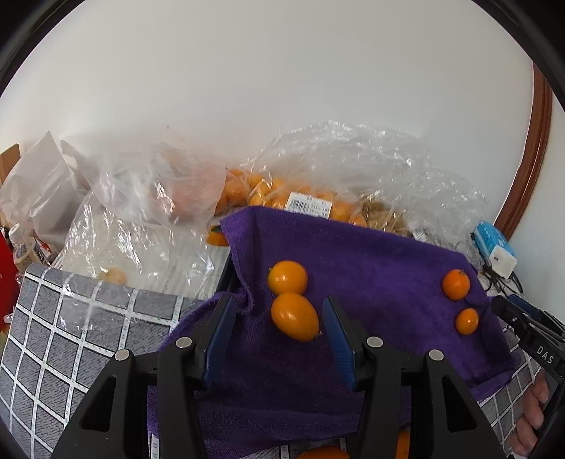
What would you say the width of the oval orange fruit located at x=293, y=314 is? A grasp on the oval orange fruit located at x=293, y=314 requires a jaw opening of about 0.040 meters.
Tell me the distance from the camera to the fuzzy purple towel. The estimated depth of the fuzzy purple towel from the camera is 0.124 meters.
